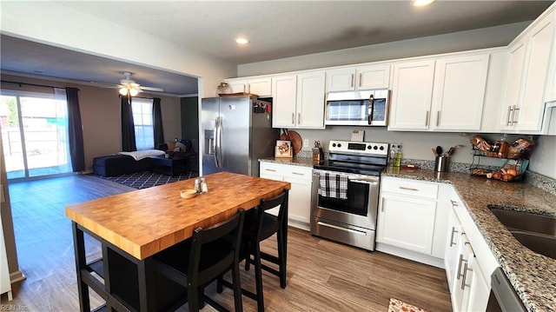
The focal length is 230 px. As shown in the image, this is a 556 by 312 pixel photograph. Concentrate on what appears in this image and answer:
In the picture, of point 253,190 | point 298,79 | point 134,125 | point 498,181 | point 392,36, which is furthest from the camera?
point 134,125

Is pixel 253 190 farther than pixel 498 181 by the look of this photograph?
No

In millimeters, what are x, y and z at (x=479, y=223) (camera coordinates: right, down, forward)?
(1047, 353, 1221)

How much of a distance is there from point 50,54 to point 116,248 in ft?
14.1

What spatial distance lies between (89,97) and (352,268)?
7762mm

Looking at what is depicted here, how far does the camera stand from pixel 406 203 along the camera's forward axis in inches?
95.9

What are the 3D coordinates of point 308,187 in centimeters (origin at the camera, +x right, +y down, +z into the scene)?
(40, 41, 305)

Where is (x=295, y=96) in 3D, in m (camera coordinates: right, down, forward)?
(0.25, -0.84, 3.33)

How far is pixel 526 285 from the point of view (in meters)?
0.74

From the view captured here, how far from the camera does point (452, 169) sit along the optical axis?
8.89 ft

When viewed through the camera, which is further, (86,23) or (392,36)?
(392,36)

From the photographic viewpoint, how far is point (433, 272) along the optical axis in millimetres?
2318

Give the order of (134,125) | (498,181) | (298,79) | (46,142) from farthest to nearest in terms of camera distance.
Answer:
(134,125)
(46,142)
(298,79)
(498,181)

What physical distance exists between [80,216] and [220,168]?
2.27 meters

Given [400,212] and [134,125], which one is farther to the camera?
[134,125]

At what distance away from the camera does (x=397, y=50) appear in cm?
296

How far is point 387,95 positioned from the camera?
8.85 feet

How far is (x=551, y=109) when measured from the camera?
1562 mm

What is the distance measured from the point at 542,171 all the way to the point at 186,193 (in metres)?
2.94

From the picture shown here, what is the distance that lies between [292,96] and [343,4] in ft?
4.61

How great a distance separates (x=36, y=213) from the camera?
3.56 metres

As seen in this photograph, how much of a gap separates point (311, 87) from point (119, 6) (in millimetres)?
2227

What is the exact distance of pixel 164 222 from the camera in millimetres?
1229
